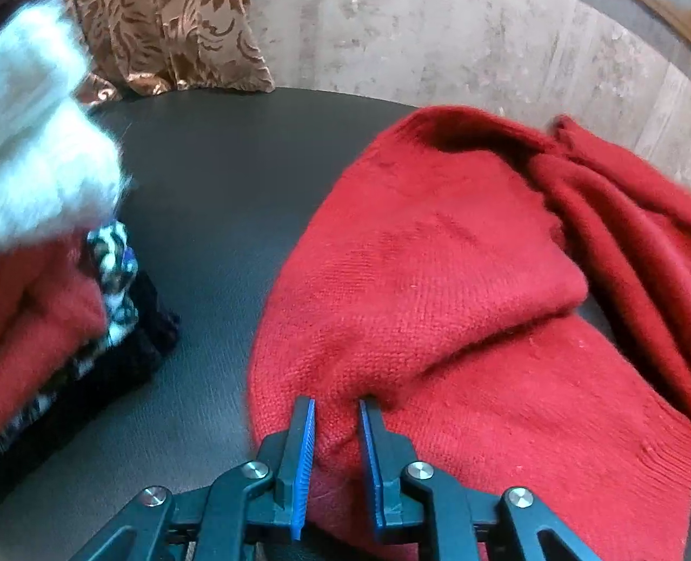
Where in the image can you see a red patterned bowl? Not in view.
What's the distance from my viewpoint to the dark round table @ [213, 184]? About 23.2 centimeters.
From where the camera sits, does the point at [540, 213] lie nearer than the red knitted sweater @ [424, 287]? No.
